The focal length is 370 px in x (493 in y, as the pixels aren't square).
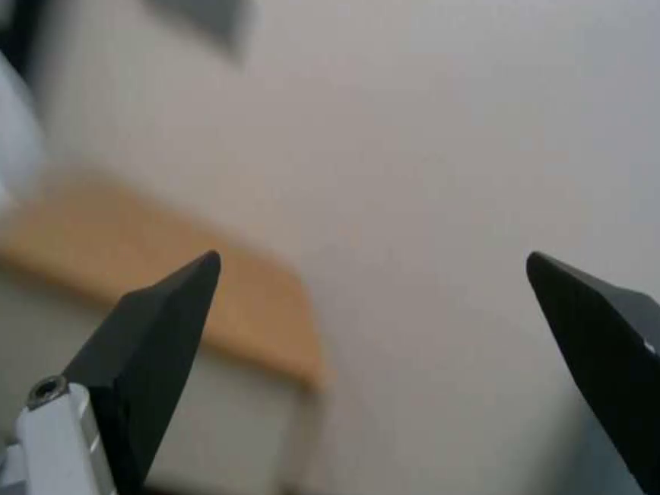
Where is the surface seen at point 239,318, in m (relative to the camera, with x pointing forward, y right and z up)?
(0.461, -0.112, -0.066)

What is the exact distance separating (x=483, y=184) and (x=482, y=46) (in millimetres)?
212

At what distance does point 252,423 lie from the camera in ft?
1.44

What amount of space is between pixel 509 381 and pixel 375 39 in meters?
0.69

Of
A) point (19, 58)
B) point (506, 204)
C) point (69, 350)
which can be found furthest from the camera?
point (506, 204)

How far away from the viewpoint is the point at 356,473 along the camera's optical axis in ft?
2.89

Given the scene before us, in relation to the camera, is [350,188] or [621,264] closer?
[350,188]

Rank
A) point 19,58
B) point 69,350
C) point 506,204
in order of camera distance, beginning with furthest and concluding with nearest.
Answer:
1. point 506,204
2. point 19,58
3. point 69,350

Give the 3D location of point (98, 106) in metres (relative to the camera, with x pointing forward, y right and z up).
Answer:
(0.641, -0.397, 0.182)

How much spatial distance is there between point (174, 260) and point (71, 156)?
299mm

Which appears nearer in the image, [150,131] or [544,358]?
[150,131]

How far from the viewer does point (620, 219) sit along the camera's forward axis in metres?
0.88

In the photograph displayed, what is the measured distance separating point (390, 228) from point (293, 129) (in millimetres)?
251

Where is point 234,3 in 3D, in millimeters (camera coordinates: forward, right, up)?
(648, -165, 318)

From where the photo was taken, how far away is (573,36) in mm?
772

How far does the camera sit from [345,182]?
74.4cm

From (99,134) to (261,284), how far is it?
0.35 metres

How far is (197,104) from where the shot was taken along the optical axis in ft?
2.19

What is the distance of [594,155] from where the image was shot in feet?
2.74

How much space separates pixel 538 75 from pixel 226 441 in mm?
795

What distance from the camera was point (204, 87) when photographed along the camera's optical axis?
665 mm

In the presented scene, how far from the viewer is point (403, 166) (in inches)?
29.90

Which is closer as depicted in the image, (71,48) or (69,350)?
(69,350)
